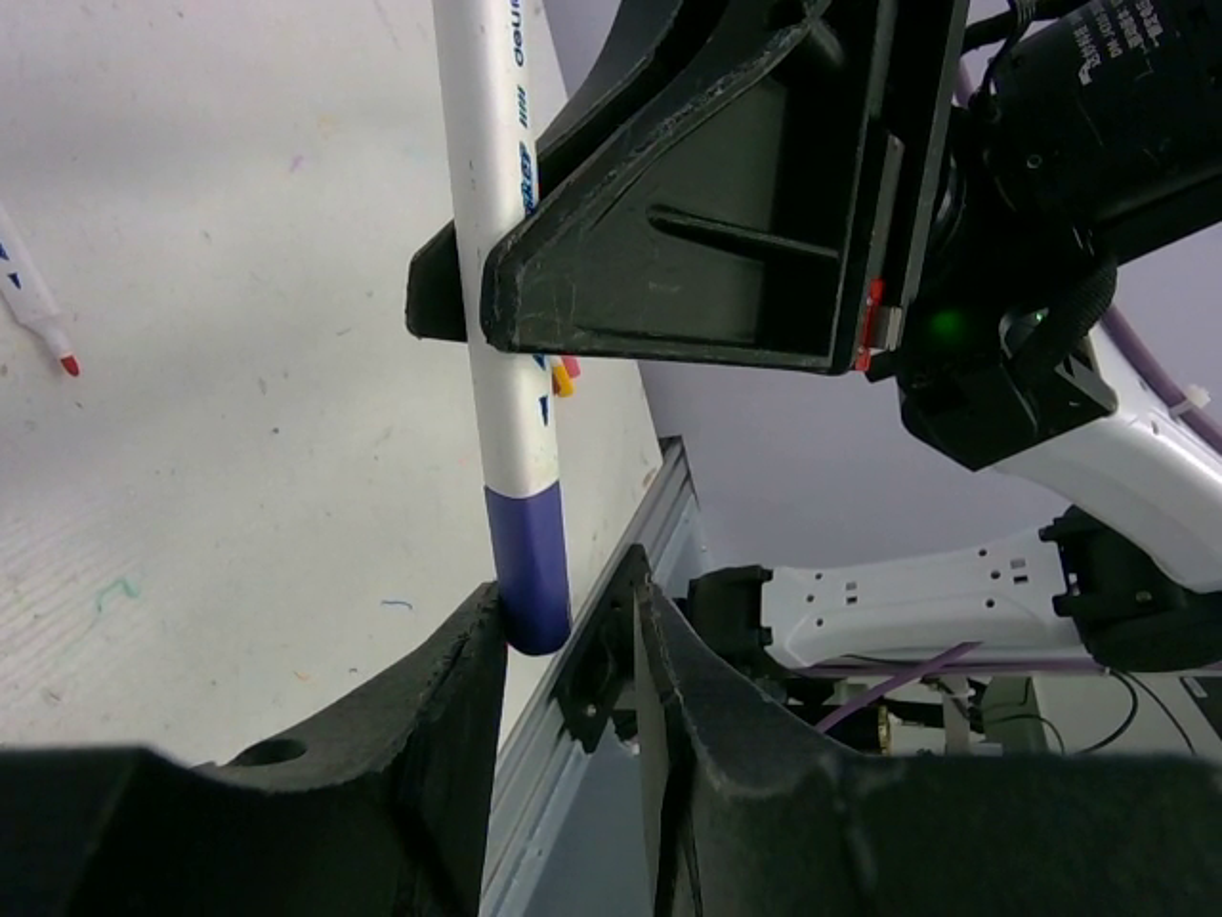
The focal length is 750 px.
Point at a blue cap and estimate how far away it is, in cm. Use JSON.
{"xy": [529, 570], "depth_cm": 12.6}
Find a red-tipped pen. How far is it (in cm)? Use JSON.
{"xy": [42, 316], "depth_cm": 23.9}
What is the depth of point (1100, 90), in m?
0.188
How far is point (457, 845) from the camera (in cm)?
9.2
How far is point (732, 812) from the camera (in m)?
0.044
